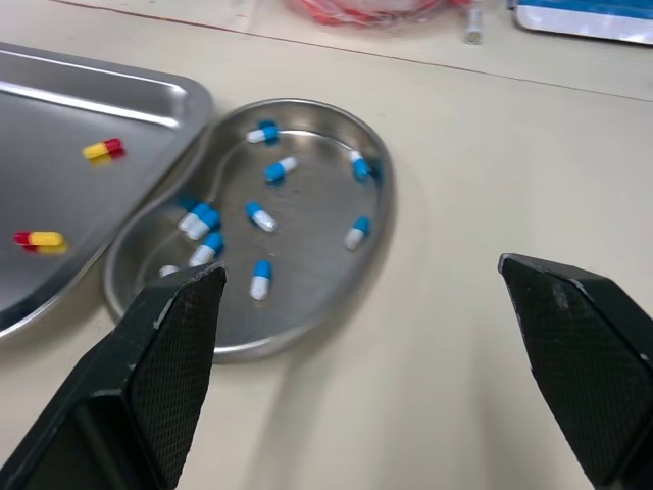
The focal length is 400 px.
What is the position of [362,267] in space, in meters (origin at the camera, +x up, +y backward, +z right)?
(-0.010, -0.178, 0.016)

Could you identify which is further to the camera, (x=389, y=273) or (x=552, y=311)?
(x=389, y=273)

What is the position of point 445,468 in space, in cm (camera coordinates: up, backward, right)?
(-8.1, -14.3, 4.3)

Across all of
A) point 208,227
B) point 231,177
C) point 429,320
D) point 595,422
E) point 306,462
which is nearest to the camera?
point 595,422

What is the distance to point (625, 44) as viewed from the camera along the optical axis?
0.352 m

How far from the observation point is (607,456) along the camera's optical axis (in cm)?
6.5

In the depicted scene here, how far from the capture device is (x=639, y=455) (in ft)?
0.197

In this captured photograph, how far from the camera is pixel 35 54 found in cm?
29.3

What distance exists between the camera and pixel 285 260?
0.665 ft

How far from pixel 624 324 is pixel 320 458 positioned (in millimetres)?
116

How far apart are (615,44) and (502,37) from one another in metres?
0.099

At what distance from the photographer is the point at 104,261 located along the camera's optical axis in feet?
0.604

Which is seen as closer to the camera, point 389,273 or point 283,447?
point 283,447

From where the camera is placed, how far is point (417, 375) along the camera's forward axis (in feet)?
0.537

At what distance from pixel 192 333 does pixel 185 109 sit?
0.225 m

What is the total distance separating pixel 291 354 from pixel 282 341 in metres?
0.017

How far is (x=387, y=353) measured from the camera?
6.69 inches

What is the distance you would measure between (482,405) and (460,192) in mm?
121

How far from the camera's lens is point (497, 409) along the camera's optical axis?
0.506 ft

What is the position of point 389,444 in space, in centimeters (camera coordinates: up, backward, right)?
(-7.5, -14.8, 2.3)

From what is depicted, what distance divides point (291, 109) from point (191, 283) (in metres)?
0.199

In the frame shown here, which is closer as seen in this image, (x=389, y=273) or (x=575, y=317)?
(x=575, y=317)

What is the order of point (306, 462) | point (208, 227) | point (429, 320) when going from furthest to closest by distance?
point (208, 227) > point (429, 320) > point (306, 462)
